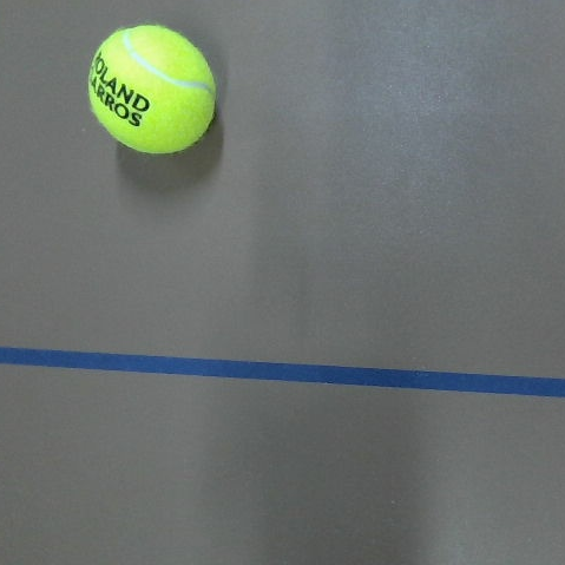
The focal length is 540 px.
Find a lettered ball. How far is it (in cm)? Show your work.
Pixel: (151, 90)
Edges: (87, 89), (216, 89)
Apparent span = 216 - 87 = 129 px
Actual span: about 6.8 cm
Distance from the camera = focal length * actual span / apparent span = 540 * 6.8 / 129 = 28.5 cm
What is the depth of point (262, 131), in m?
0.34
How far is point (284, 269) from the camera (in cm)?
32.9
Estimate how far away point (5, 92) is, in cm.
36.2
